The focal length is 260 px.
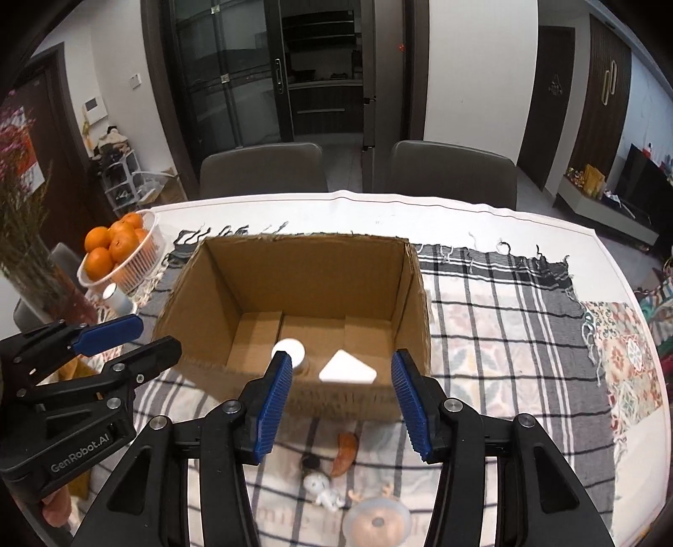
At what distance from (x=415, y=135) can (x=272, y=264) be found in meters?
1.252

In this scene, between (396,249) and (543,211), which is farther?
(543,211)

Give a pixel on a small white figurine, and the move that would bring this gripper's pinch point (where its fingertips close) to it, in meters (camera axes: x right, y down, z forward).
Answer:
(322, 488), offset (-0.020, 0.168, 0.080)

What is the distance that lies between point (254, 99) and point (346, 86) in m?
1.926

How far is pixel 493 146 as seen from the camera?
1.095 metres

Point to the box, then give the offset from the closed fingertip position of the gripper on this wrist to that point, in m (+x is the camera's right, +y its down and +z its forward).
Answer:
(295,274), offset (-0.054, -0.054, 0.167)

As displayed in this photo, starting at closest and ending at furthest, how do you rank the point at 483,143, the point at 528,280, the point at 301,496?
the point at 301,496 → the point at 528,280 → the point at 483,143

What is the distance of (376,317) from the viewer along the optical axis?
1.145 feet

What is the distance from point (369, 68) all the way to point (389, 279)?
1449mm

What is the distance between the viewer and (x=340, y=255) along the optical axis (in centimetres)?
26.8

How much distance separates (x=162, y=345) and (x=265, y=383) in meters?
0.078

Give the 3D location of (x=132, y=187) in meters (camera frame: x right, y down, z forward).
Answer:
(-1.431, -0.704, 1.243)

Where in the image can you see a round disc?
(379, 522)

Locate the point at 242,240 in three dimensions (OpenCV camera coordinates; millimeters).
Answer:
(-106, -54, 264)

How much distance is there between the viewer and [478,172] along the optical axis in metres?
0.566

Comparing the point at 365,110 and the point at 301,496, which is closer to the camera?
the point at 301,496

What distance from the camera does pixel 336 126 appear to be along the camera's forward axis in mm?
2823

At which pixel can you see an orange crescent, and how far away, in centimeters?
(346, 455), 24.2 centimeters

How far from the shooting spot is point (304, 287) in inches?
12.32

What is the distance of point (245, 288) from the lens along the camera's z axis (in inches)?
12.89

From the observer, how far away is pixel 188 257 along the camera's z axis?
47.9cm
